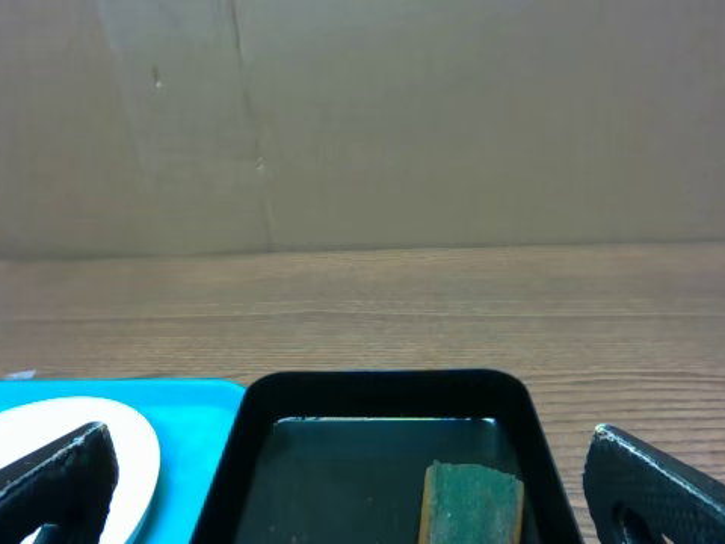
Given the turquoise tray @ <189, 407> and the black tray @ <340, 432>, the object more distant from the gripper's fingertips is the turquoise tray.
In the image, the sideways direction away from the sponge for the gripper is left.
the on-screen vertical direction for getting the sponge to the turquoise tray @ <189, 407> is up
